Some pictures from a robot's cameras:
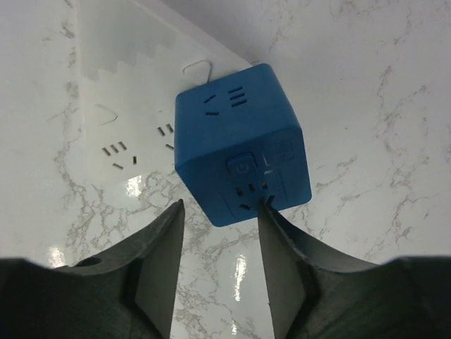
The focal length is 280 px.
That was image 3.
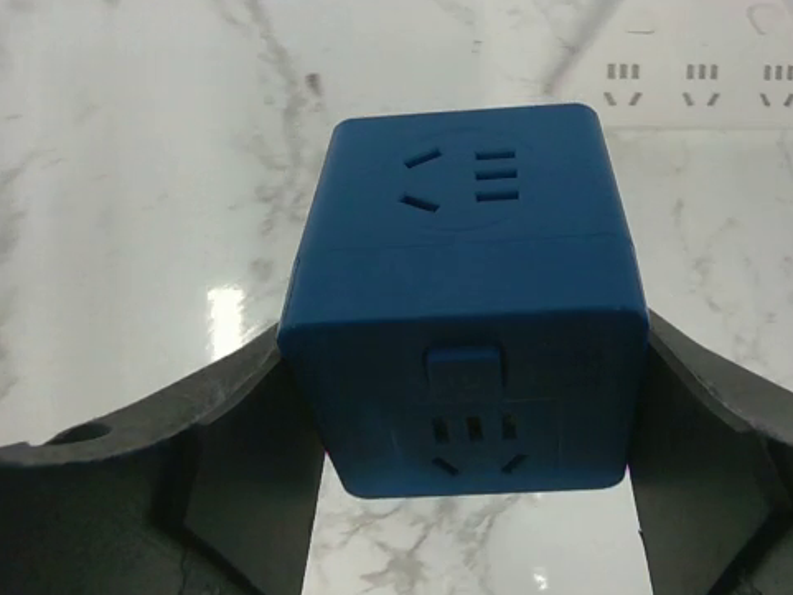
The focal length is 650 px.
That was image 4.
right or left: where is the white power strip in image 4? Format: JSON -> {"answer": "right"}
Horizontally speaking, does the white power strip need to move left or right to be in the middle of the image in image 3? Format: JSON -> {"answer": "right"}
